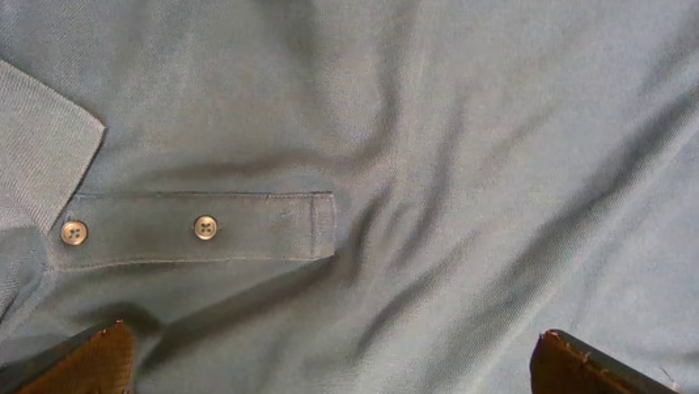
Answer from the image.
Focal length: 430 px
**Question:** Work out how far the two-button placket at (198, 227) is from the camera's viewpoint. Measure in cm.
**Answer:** 21.8 centimeters.

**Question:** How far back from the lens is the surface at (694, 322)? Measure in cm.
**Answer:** 29.2 centimeters.

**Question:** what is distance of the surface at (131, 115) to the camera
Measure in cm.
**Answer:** 20.7 centimeters.

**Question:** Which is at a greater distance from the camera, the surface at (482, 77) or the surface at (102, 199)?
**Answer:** The surface at (482, 77).

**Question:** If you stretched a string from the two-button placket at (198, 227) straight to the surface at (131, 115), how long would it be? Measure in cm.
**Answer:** 6.5 centimeters.

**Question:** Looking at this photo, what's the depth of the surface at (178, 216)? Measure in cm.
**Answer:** 21.6 centimeters.

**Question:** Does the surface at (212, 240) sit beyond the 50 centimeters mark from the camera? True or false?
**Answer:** False.

